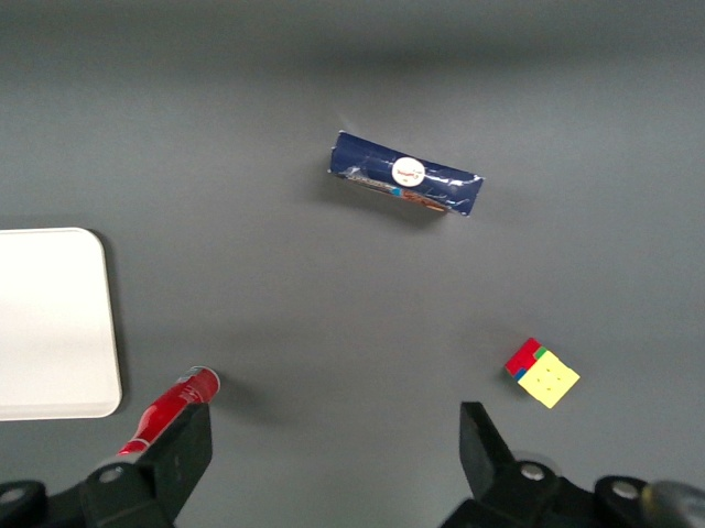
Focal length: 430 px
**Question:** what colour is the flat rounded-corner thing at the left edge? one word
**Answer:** White

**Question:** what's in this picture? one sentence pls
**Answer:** A grey surface with a dark blue package, a red can or bottle, a small multicoloured block and a pale tray, with black gripper fingers at the bottom.

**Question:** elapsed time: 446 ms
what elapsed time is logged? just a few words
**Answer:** 446 ms

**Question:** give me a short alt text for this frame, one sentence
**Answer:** Gripper view of a grey surface with a few scattered objects on it.

**Question:** what depth is the cube at (542, 373) at
**Answer:** 20.5 in.

